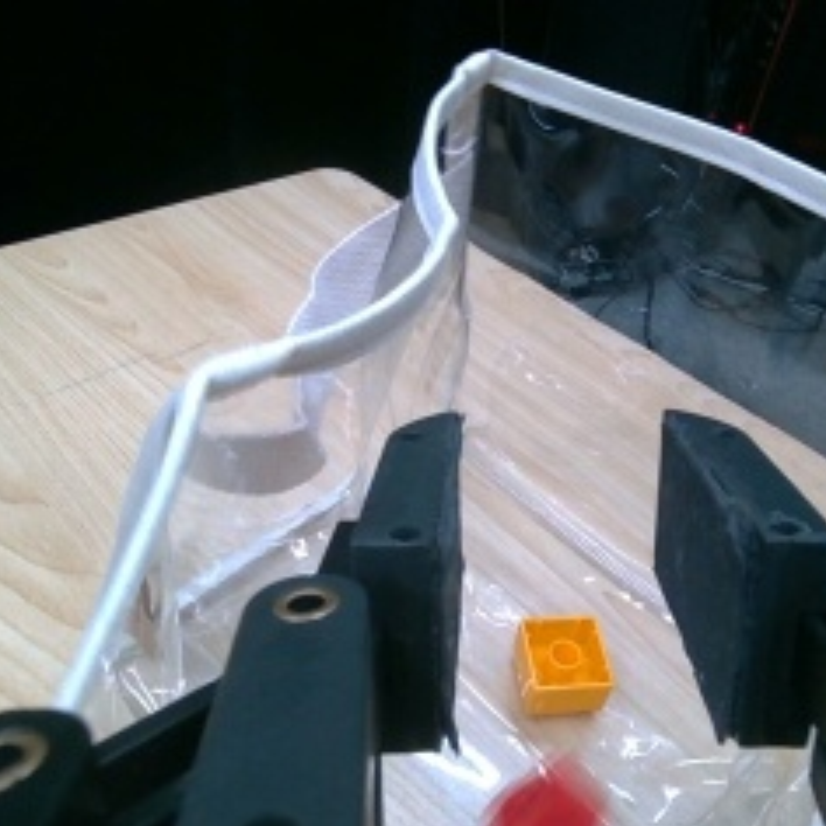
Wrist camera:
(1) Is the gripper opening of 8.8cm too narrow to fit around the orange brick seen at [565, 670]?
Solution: nope
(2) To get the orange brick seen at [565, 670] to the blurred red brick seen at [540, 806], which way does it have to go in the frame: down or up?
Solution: down
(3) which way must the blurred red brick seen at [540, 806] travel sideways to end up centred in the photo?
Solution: left
